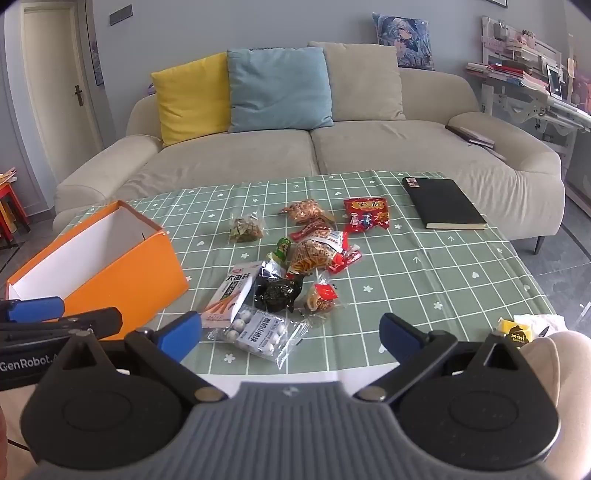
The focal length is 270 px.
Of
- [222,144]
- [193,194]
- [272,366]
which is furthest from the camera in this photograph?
[222,144]

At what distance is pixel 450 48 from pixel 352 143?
1.107m

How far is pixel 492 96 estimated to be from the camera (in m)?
1.078

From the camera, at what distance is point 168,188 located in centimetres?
74.5

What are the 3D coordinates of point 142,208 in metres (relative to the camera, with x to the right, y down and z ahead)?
(-0.398, -0.107, 0.656)

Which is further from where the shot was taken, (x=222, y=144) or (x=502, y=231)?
(x=222, y=144)

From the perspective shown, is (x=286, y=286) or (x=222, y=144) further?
(x=222, y=144)

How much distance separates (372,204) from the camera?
20.10 inches

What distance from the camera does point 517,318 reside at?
28.9cm

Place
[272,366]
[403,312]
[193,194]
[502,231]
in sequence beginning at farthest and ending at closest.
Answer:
1. [502,231]
2. [193,194]
3. [403,312]
4. [272,366]

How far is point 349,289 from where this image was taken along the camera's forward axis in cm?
38.4

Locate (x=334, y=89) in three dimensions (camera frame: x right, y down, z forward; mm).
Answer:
(180, -672, 1023)

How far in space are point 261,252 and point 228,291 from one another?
0.362 ft

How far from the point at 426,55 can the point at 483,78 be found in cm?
40.2

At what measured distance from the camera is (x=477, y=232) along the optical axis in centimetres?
45.1

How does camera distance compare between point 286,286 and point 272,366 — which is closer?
point 272,366

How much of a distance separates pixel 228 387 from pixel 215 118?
112.5 cm

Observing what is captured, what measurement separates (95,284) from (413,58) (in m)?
1.589

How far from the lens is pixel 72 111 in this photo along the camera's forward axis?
1845 millimetres

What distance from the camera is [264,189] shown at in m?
0.652

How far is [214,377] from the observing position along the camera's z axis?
292 millimetres

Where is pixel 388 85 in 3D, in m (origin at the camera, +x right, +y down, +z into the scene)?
(0.429, -0.732, 1.026)

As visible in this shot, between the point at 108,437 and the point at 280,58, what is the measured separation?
1.249m
